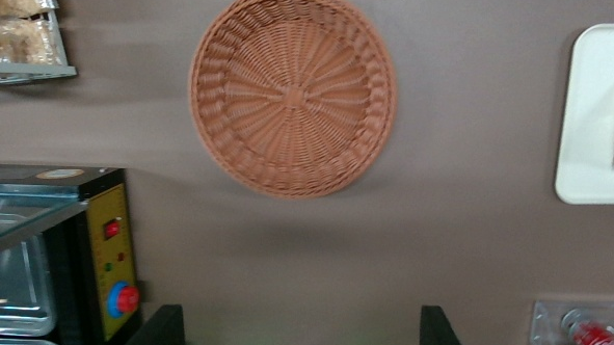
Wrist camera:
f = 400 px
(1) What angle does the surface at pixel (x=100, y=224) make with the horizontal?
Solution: 88°
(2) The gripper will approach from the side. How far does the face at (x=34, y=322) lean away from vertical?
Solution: 65°
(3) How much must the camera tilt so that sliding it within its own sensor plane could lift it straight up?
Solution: 75°
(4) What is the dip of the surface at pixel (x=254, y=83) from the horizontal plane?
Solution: 1°
